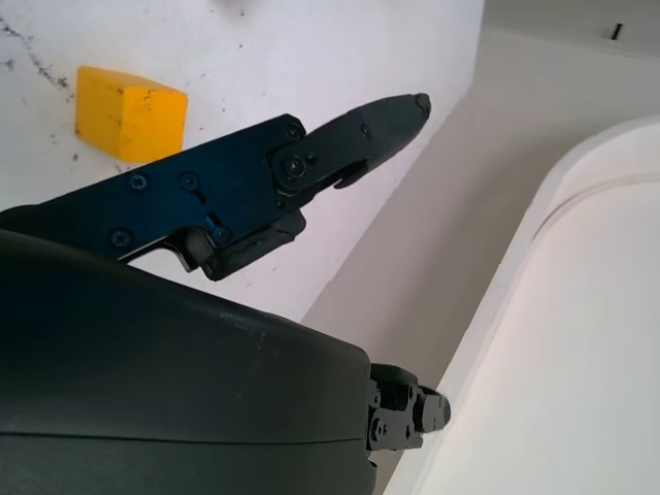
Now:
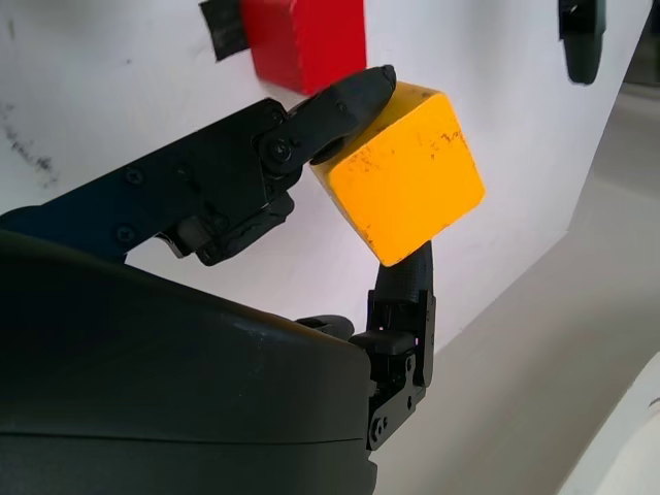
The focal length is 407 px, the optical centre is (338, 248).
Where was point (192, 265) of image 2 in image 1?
hidden
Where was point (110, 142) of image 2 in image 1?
[103, 56]
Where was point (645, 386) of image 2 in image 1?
[542, 201]
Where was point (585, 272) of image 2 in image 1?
[495, 124]
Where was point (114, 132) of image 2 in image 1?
[104, 47]
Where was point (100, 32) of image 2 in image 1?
out of view
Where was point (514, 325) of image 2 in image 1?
[442, 182]
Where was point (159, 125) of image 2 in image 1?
[134, 36]
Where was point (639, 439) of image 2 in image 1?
[543, 245]
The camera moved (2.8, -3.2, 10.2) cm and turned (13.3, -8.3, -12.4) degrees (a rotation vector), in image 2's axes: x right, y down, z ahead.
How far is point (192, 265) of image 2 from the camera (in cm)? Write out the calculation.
In image 1: hidden, so can't triangulate
Estimated depth ≈ 28.4 cm
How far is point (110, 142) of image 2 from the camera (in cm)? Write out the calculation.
In image 1: (103, 56)
Lens distortion: small
Without the rotation = (103, 56) rotated by (-13.3, 8.3, 12.4) degrees = (221, 136)
Parallax in x = 221 − 110 = 111 px
Pixels from centre = 221 − 338 = -117 px
Depth = (focal length × move right − pixels from centre × move ahead) / parallax = (407 × 2.8 − (-117) × 10.2) / 111 = (1139.6 − (-1193.4)) / 111 = 2333 / 111 = 21.0 cm
